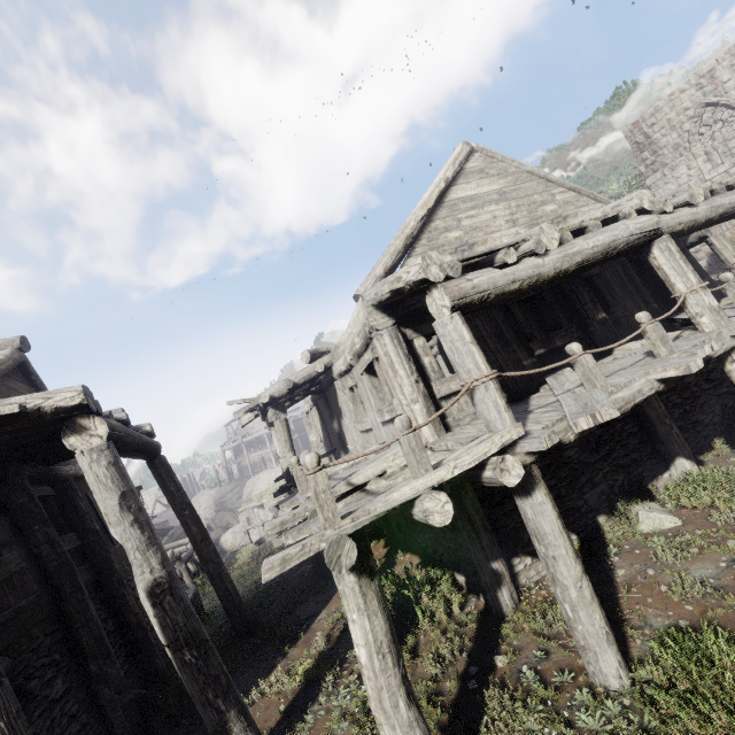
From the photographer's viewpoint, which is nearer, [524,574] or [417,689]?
[417,689]

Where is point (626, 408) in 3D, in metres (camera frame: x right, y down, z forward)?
(3.45, 0.54, 4.89)

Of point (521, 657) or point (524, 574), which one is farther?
point (524, 574)

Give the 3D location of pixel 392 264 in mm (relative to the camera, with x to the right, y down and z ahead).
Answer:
(523, -2179, 7789)

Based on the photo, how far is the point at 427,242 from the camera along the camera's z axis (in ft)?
27.2

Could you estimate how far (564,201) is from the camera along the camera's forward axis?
31.5 ft

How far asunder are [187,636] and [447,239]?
334 inches

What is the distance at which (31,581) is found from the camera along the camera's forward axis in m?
5.98

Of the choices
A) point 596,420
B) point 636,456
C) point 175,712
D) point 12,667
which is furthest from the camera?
point 636,456

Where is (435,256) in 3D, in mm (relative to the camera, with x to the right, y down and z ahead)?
(954, -1547, 5129)

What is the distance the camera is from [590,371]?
5.05 metres

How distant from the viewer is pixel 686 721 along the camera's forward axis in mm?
3285

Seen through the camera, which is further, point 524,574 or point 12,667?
point 524,574

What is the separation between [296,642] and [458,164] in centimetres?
1111

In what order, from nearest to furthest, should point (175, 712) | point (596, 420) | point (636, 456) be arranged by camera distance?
point (596, 420)
point (175, 712)
point (636, 456)

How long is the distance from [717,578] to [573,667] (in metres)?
2.39

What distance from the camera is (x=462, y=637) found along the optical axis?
5758 mm

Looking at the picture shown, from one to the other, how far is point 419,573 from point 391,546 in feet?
9.42

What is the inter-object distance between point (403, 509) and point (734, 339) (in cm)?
595

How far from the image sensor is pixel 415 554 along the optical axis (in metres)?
9.16

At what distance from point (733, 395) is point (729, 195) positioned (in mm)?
4678

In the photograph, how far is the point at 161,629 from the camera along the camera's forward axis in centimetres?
466

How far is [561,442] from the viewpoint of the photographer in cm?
452
